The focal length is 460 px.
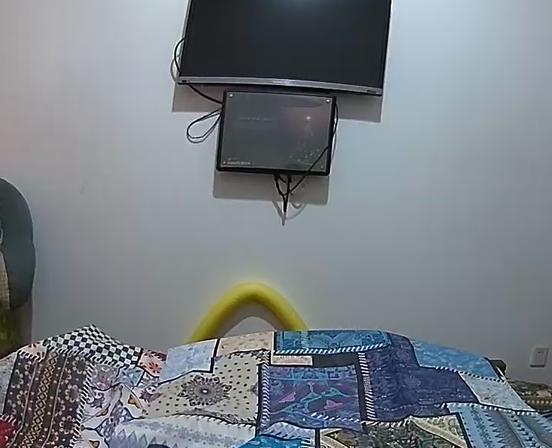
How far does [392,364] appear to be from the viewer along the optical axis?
84.1 centimetres

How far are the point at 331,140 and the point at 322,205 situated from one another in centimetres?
24.4

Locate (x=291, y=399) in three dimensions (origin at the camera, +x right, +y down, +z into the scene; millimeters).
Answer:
(22, 318, 788)

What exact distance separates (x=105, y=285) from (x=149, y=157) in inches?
19.82

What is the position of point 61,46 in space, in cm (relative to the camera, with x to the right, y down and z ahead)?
(-88.5, -74.2, 159.8)

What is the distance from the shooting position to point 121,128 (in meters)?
1.625

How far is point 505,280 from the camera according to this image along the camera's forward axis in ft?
5.531

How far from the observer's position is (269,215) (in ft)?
5.425

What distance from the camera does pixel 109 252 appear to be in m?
1.652

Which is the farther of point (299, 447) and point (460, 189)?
point (460, 189)

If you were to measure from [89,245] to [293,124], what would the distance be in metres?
0.873

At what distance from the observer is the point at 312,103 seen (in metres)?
1.550

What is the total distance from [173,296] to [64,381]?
31.17 inches

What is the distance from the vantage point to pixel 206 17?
1.526 m

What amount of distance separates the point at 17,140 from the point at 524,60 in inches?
81.04

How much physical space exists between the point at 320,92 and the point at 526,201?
93.4 cm

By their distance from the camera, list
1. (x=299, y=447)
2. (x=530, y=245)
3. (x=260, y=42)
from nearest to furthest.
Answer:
(x=299, y=447), (x=260, y=42), (x=530, y=245)

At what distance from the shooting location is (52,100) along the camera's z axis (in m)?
1.610

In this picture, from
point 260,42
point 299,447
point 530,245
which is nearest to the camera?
point 299,447

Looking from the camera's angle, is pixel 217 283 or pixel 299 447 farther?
pixel 217 283

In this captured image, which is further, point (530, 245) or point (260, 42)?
point (530, 245)

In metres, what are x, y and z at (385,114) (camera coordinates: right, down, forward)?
(0.386, -0.418, 1.630)

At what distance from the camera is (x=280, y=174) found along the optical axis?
5.379 feet
